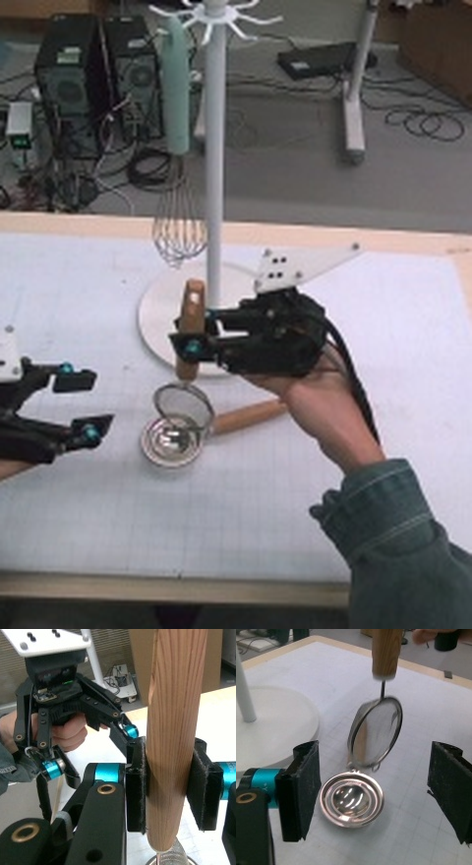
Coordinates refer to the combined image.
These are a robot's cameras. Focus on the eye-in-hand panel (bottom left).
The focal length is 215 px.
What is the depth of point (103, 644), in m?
2.254
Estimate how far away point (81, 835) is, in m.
0.052
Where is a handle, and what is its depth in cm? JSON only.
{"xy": [175, 718], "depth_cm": 7.6}
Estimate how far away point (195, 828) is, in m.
0.288
